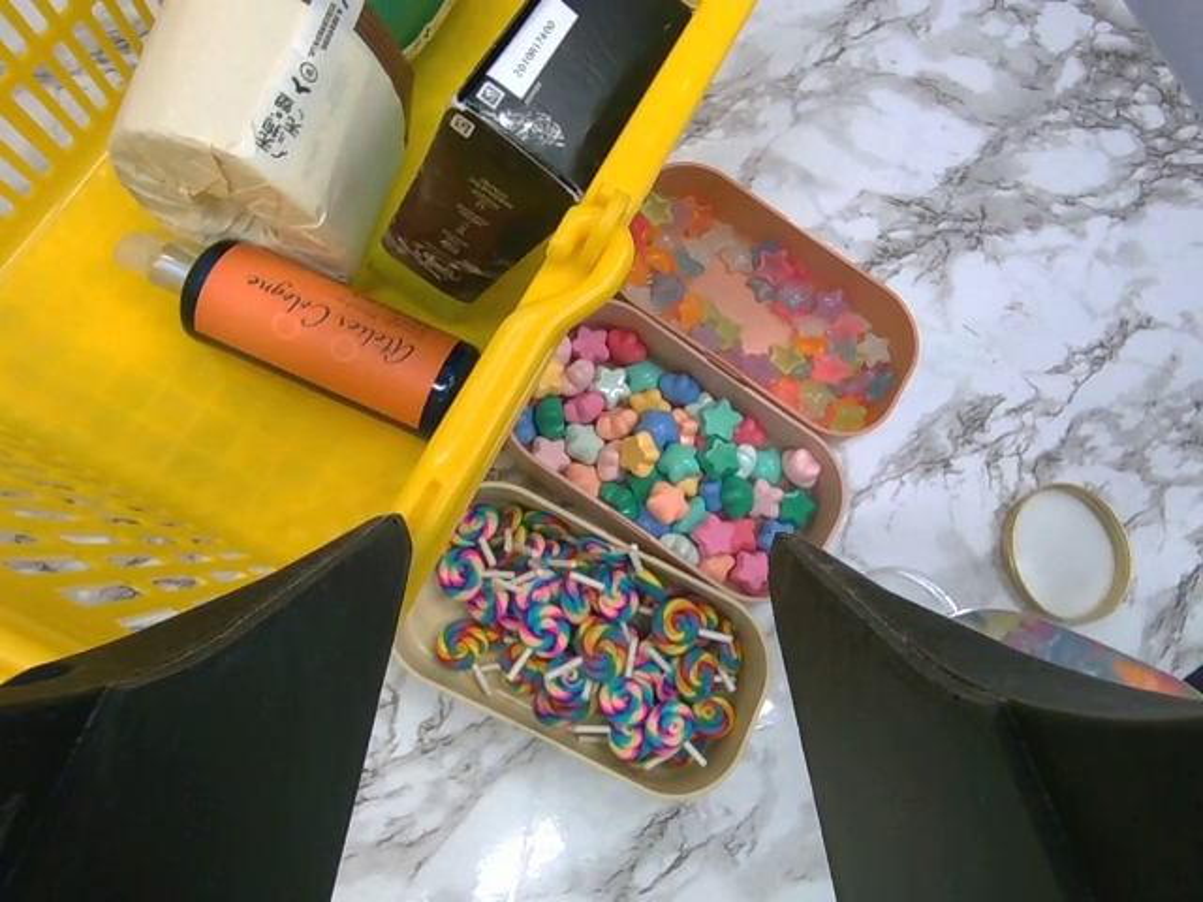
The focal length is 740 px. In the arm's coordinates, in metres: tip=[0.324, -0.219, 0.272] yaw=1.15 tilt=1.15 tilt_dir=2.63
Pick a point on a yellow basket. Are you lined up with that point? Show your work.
Yellow basket: pixel (173, 470)
Spot straight below the gripper: (505, 616)
Gap right in the image ≈ -0.168 m
Gap up in the image ≈ 0.072 m
Image right, in the arm's axes = (cos(yaw), sin(yaw)) = (cos(1.15), sin(1.15)) = (0.408, 0.913)
Image up, in the arm's axes = (-sin(yaw), cos(yaw)) = (-0.913, 0.408)
Move = gap right × image right + gap up × image up = -0.168 × (0.408, 0.913) + 0.072 × (-0.913, 0.408) = (-0.134, -0.124) m
Target = tip + move = (0.324, -0.219) + (-0.134, -0.124) = (0.190, -0.343) m
Length of the move = √((-0.134)² + (-0.124)²) = 0.183 m
Lined up (within 0.02 m)? 0.183 ≥ 0.02, so no
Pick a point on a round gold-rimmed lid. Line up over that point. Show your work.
Round gold-rimmed lid: pixel (1066, 553)
Spot straight below the gripper: (505, 616)
Gap right in the image ≈ 0.350 m
Gap up in the image ≈ 0.040 m
Image right, in the arm's axes = (cos(yaw), sin(yaw)) = (cos(1.15), sin(1.15)) = (0.408, 0.913)
Image up, in the arm's axes = (-sin(yaw), cos(yaw)) = (-0.913, 0.408)
Move = gap right × image right + gap up × image up = 0.350 × (0.408, 0.913) + 0.040 × (-0.913, 0.408) = (0.106, 0.336) m
Target = tip + move = (0.324, -0.219) + (0.106, 0.336) = (0.430, 0.117) m
Length of the move = √(0.106² + 0.336²) = 0.352 m
Lined up before moving (within 0.02 m)? 0.352 ≥ 0.02, so no
